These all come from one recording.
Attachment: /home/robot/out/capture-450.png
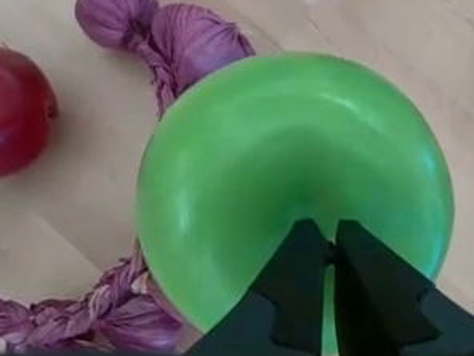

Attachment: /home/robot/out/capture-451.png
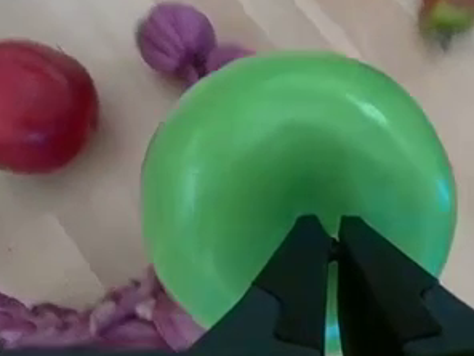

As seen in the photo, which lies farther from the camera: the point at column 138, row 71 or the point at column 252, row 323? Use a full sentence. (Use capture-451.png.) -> Between the point at column 138, row 71 and the point at column 252, row 323, the one lying at greater depth is the point at column 138, row 71.
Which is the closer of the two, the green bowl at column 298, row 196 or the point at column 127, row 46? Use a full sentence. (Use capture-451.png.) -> From the camera's viewpoint, the closer of the green bowl at column 298, row 196 and the point at column 127, row 46 is the green bowl at column 298, row 196.
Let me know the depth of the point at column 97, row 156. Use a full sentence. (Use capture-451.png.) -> The depth at the point at column 97, row 156 is 35.2 centimetres.
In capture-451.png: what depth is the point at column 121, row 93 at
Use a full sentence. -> The point at column 121, row 93 has a depth from the camera of 36.0 centimetres.
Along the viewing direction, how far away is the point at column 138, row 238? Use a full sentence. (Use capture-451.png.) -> The range from the camera to the point at column 138, row 238 is 33.9 centimetres.
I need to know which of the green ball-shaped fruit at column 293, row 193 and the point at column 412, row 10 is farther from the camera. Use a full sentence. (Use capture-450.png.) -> Of the green ball-shaped fruit at column 293, row 193 and the point at column 412, row 10, the more distant from the viewpoint is the point at column 412, row 10.
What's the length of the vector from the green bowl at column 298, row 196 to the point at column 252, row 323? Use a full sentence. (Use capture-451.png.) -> The estimated distance from the point at column 252, row 323 to the green bowl at column 298, row 196 is 4.9 centimetres.
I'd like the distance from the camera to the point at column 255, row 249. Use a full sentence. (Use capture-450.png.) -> The point at column 255, row 249 lies at roughly 11.2 centimetres from the camera.
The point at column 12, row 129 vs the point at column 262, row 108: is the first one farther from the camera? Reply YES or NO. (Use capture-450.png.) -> YES.
